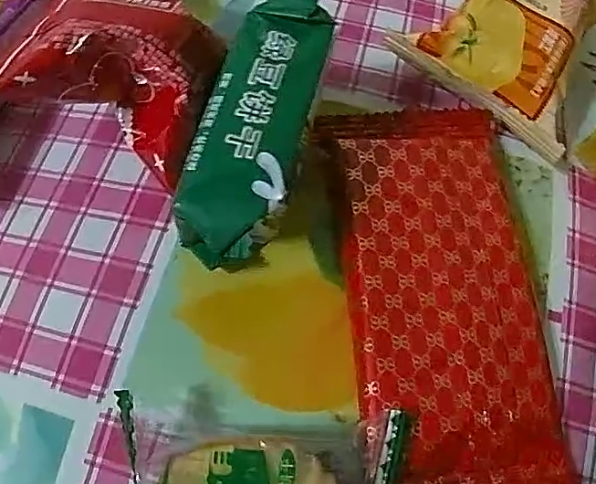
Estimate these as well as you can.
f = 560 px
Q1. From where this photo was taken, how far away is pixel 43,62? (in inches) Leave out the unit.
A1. 5.3

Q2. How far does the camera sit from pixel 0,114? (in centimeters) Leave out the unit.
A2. 19.0

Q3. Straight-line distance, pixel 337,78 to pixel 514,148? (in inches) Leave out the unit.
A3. 2.6

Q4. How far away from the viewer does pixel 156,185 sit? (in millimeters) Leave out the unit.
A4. 174

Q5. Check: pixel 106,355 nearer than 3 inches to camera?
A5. No

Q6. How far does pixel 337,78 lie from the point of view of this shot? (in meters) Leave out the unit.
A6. 0.197

